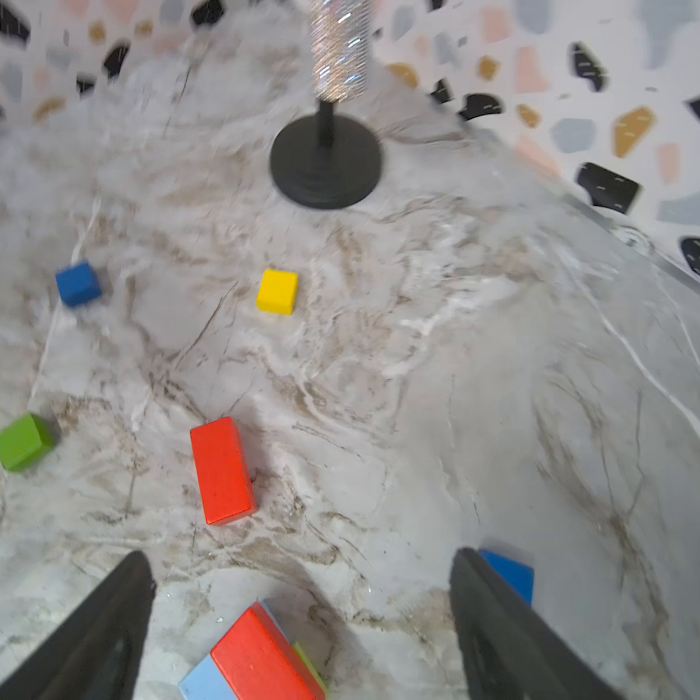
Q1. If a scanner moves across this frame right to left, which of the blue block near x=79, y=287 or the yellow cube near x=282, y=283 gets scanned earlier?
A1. the yellow cube

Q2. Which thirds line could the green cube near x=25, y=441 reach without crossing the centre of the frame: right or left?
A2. left

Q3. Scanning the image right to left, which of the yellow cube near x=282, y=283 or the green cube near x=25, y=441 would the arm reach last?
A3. the green cube

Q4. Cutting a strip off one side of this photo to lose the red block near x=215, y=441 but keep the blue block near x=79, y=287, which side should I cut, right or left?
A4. right

